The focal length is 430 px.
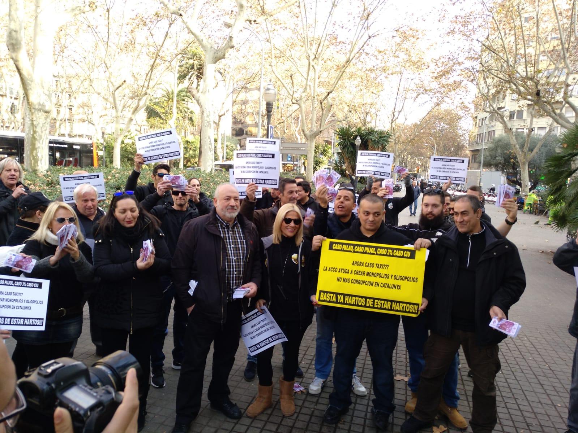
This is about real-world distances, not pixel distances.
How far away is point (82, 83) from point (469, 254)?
105 feet

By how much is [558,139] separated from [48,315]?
35.4 feet

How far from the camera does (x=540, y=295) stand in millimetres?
8961

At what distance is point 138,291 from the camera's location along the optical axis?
11.8ft

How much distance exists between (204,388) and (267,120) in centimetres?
1203

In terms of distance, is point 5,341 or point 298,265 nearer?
point 298,265

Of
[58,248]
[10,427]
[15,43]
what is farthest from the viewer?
[15,43]

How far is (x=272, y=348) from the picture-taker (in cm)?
414

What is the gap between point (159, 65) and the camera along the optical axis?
79.3 ft

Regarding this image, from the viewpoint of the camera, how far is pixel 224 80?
1310 inches

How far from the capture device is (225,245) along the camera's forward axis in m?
3.77

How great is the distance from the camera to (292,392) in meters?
4.18

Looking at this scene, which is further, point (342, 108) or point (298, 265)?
point (342, 108)

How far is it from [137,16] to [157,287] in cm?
2050

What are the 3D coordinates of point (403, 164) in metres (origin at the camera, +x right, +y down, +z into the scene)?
(20.50, -9.37, 77.69)

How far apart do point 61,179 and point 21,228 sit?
2294mm

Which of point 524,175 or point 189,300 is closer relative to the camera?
point 189,300

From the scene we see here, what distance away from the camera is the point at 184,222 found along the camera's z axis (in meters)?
4.78

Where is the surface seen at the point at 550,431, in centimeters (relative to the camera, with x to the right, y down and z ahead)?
(237, 195, 393)

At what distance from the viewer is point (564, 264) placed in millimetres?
3559

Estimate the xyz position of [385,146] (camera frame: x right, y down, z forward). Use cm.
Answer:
(499, -362, 2230)

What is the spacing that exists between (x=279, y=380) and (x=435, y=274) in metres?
1.82

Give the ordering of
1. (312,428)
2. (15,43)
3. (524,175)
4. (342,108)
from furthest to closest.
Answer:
(342,108) > (524,175) > (15,43) > (312,428)
